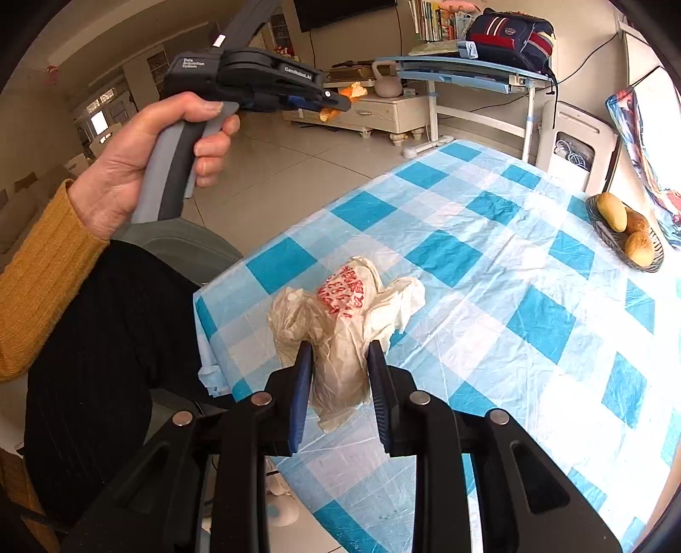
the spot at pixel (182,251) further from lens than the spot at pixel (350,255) yes
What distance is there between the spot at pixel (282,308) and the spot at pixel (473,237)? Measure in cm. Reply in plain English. Somewhere around 19.7 cm.
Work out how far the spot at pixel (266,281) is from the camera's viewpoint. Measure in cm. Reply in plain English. The spot at pixel (266,281) sits about 23.5 cm away.
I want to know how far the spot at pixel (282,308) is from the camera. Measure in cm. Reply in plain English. Somewhere near 13.1 cm.
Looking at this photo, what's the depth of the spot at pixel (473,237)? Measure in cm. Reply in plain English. It's 23.1 cm away.
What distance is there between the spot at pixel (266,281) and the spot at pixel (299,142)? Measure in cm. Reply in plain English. That's roughly 193.1 cm.
